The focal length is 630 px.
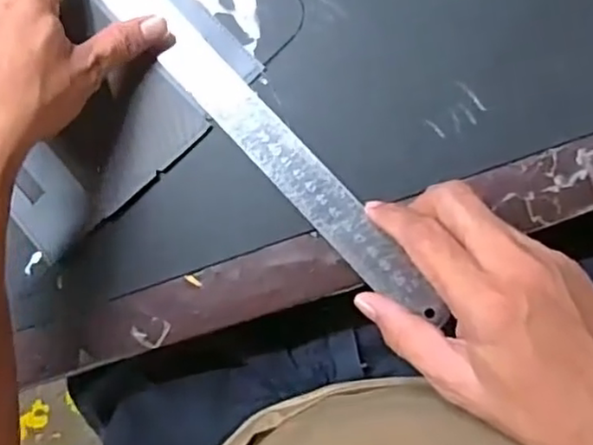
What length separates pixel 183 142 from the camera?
1.215ft

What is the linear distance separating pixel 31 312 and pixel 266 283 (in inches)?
5.64

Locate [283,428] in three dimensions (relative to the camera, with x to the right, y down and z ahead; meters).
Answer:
(-0.011, 0.124, 0.413)

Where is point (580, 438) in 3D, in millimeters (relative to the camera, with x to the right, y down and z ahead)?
(119, 90, 310)

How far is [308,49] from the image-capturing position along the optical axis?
1.217 ft

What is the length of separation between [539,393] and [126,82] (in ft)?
0.87

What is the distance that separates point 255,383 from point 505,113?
0.791 ft

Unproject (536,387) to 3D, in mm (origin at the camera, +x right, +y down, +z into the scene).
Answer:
(102, 69, 309)

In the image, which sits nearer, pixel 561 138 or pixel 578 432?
pixel 578 432

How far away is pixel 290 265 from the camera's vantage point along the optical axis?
37.9 cm

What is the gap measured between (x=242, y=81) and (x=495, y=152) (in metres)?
0.15

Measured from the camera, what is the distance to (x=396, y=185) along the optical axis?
37.3 cm

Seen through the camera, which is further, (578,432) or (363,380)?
(363,380)

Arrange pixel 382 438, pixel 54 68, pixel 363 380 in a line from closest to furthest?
pixel 54 68
pixel 382 438
pixel 363 380

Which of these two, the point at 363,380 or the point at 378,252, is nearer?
the point at 378,252

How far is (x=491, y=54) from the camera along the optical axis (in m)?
0.37

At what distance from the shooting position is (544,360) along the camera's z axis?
0.31 m

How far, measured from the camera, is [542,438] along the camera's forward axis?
0.32 metres

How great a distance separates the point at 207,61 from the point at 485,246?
184 mm

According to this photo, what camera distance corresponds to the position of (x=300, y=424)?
1.338 ft

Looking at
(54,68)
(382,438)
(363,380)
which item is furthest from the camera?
(363,380)

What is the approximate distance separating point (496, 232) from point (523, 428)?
0.09 metres

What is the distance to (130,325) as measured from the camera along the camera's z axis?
0.38 metres
